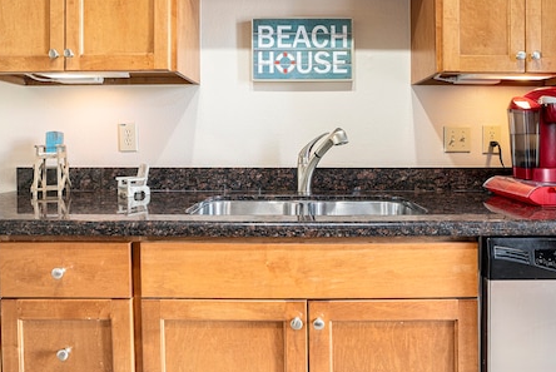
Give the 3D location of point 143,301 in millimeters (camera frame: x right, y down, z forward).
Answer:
(-334, 284, 1154)

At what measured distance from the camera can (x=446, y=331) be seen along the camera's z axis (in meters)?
1.13

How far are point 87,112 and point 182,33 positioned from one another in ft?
1.87

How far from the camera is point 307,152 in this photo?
5.38 ft

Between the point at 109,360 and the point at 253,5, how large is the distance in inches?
51.8

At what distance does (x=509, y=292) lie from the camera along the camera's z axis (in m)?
1.08

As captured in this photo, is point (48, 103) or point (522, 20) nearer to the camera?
point (522, 20)

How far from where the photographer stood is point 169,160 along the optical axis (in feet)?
5.90

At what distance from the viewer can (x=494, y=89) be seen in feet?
5.65

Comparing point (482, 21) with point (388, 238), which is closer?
point (388, 238)

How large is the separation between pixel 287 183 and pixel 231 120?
334 millimetres

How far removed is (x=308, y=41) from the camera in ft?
5.65

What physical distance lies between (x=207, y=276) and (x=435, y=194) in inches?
37.1

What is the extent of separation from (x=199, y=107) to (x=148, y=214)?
2.21ft

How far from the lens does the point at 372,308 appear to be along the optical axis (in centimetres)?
112

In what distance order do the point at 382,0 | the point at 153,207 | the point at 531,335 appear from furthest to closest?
the point at 382,0
the point at 153,207
the point at 531,335

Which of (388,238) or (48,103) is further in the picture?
(48,103)

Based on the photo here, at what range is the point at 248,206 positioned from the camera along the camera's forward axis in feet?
5.50

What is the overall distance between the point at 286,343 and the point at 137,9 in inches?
43.1

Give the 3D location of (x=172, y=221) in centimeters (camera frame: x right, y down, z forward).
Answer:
(-26, 9, 114)

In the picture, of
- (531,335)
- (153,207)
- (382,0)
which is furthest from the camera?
(382,0)

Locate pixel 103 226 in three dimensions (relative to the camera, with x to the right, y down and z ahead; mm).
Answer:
(-432, 97, 1142)

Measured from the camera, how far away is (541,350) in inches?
43.1
